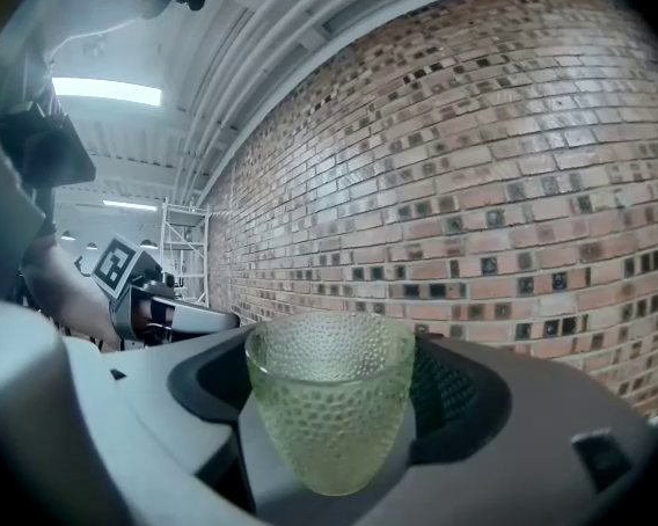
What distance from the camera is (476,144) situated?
0.339 metres

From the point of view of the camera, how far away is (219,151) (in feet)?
6.829

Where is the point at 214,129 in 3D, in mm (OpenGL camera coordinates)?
(-1234, 1401, -1359)

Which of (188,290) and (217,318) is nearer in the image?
(217,318)

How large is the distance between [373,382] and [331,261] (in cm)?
65.0

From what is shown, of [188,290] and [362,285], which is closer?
[362,285]

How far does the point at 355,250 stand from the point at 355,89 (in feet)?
2.492

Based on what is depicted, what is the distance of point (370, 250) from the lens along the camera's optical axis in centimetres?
59.2

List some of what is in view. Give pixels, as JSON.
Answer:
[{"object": "green dimpled glass cup", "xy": [330, 410]}]

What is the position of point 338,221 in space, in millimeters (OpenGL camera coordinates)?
(39, 163, -677)

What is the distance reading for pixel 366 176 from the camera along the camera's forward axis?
58.5 centimetres

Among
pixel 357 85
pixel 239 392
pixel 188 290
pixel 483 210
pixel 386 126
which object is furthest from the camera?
pixel 188 290

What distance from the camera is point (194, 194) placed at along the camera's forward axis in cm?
280.6

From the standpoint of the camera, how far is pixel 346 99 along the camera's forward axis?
2.031 ft

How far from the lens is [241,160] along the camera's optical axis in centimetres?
142.1

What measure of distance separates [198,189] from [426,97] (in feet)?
12.447

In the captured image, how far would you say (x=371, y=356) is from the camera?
0.097 meters

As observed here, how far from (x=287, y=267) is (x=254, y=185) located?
2.477 feet
